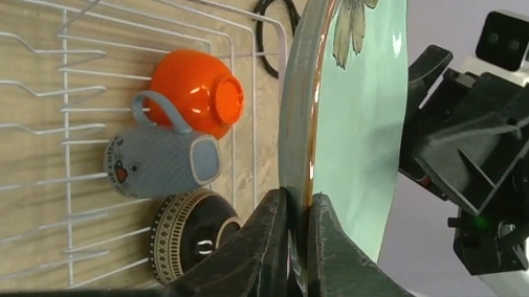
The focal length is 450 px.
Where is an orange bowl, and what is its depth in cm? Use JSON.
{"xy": [193, 80], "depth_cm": 45.1}
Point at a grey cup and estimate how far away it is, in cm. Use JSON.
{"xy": [162, 158], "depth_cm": 38.3}
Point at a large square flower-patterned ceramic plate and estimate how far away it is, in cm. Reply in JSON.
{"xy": [345, 94], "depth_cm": 19.5}
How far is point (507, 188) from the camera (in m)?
0.39
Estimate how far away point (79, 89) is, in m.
0.41
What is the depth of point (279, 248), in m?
0.09
